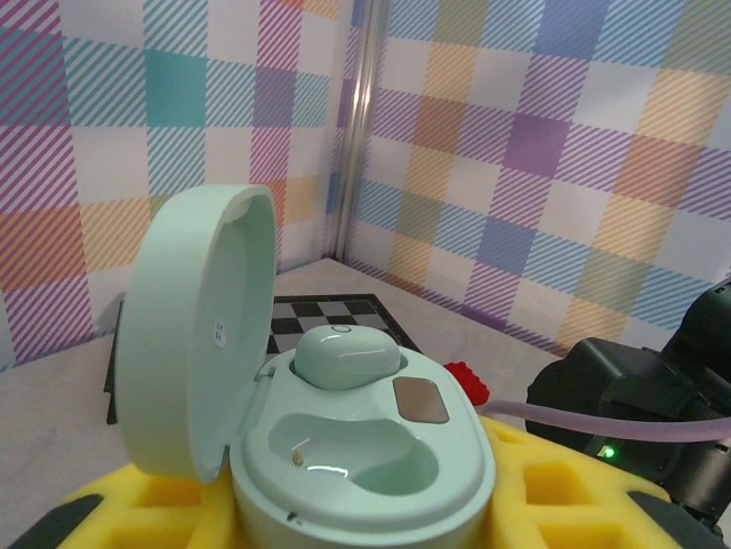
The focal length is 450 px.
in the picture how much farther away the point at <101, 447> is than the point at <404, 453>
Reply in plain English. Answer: 13.7 in behind.
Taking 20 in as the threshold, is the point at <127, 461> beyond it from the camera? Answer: nope
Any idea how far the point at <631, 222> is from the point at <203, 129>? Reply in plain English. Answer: It's about 25.3 in.
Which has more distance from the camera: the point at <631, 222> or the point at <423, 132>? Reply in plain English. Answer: It's the point at <423, 132>.
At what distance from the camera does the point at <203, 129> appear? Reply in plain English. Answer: About 24.5 in.
